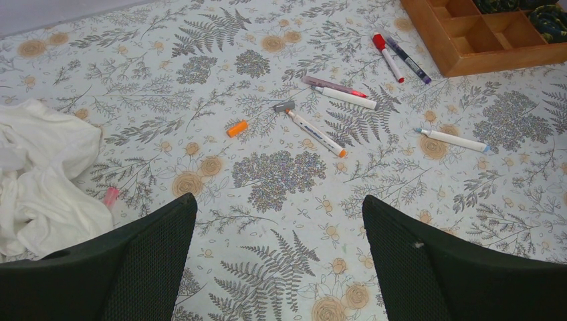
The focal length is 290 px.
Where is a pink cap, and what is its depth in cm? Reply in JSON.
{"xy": [110, 196], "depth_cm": 36.6}
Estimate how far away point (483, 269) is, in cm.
6.1
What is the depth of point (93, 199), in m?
0.325
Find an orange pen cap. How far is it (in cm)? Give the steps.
Pixel: (237, 128)
Edges: (227, 135), (247, 123)
Size in pixels = sqrt((247 - 227)^2 + (135 - 123)^2) = 23 px
Physical size: about 3.3 cm
Distance = focal length * physical size / size in pixels = 290 * 3.3 / 23 = 41.6 cm
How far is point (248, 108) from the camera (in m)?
0.441
